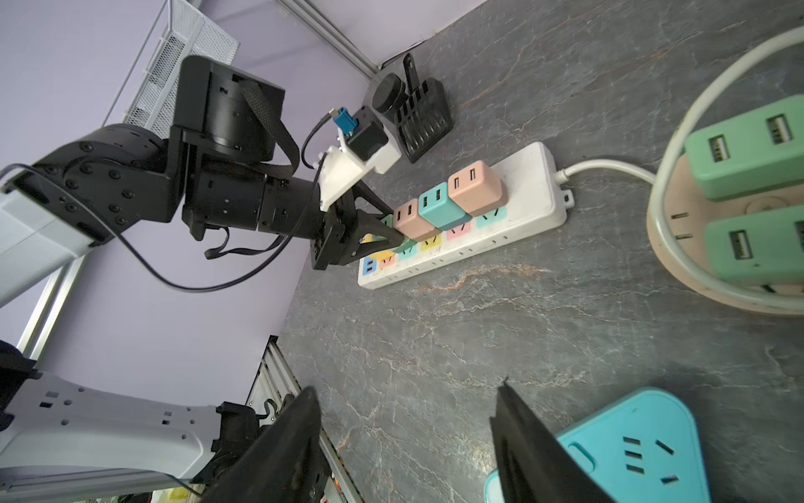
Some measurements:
<question>Would you disagree or agree that, from the camera's view, the white power strip is not on the gripper's left?</question>
<answer>agree</answer>
<question>Would pushing the white power strip toward the gripper mean moving it leftward in the camera's view?</question>
<answer>yes</answer>
